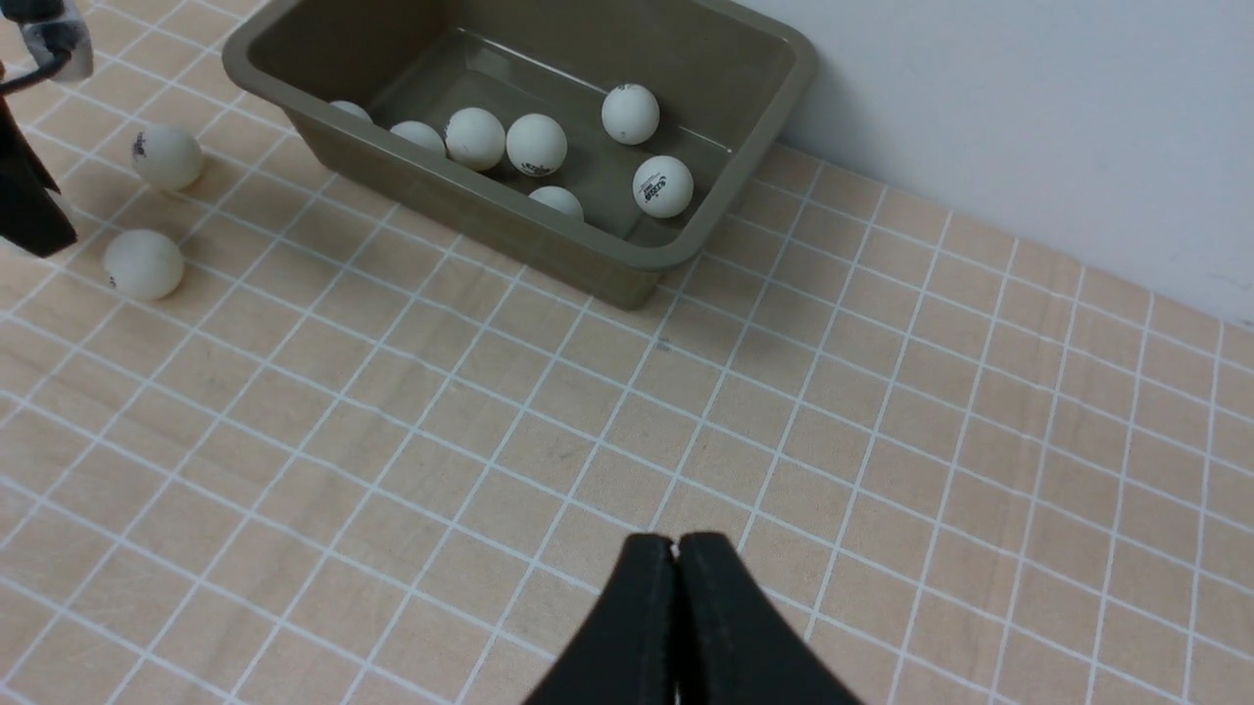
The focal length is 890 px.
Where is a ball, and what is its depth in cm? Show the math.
Pixel: (472, 130)
Edge pixels: (447, 124), (504, 152)
Size in pixels = √((504 − 447)² + (152 − 124)²) = 64 px
Actual size ≈ 4.0 cm
Distance from the camera = focal length × actual size ÷ size in pixels = 890 × 4.0 ÷ 64 = 55.6 cm
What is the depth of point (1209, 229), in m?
0.56
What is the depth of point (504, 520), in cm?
47.4
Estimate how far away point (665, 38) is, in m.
0.60
